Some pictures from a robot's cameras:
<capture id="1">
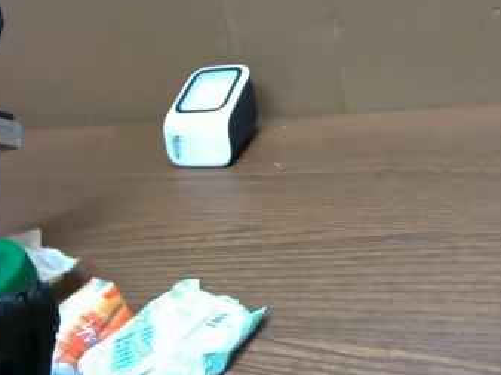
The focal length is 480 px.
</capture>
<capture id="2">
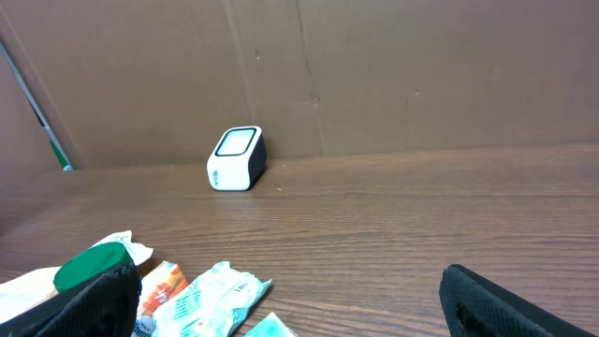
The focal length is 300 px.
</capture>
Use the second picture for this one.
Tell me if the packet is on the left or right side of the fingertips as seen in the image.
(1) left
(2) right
1
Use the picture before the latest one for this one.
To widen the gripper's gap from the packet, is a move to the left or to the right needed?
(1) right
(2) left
1
